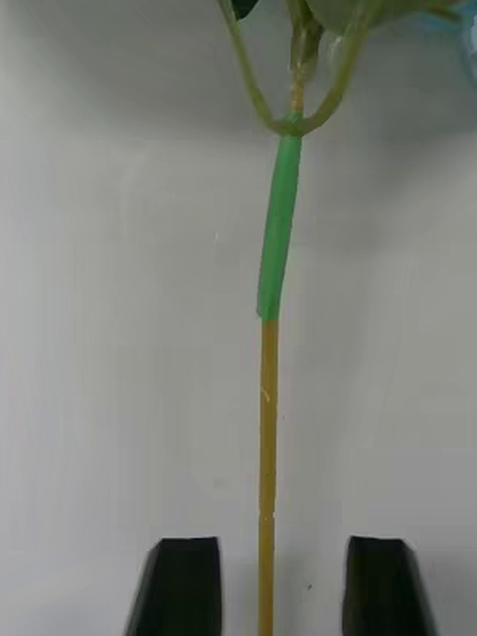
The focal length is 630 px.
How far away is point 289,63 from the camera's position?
13.9 centimetres

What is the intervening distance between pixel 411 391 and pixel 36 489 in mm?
82

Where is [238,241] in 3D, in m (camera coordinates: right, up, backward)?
(0.000, 0.017, -0.139)

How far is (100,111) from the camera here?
0.466 feet

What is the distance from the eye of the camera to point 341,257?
138mm

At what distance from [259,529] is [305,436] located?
0.02 meters

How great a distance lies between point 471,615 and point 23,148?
0.457ft

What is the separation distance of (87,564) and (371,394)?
2.70 inches

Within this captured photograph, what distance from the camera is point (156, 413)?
13.9 cm

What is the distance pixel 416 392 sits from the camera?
13.6cm

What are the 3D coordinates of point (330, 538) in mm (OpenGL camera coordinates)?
(19, -46, -136)

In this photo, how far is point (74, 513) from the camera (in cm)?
13.9

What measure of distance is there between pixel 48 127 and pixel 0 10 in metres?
0.03

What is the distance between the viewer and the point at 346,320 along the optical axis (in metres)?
0.14

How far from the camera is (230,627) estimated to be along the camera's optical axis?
13.6cm

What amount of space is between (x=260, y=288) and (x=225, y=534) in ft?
0.17

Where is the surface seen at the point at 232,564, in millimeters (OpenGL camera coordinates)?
(-1, -50, -136)

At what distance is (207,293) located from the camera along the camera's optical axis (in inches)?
5.48
